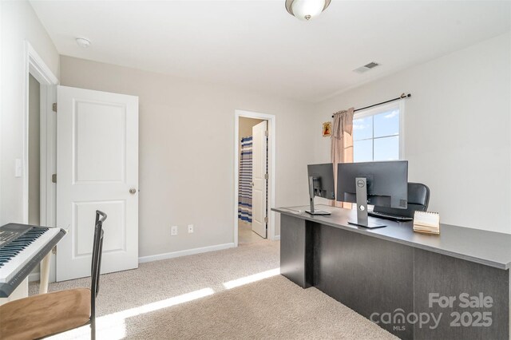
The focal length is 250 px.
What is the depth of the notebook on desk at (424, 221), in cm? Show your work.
Opposite edges: (412, 223), (439, 223)
Actual size ≈ 18.9 cm
Size in the image = 439 - 412 = 27 px
Depth = focal length * actual size / size in the image = 250 * 18.9 / 27 = 175.0 cm
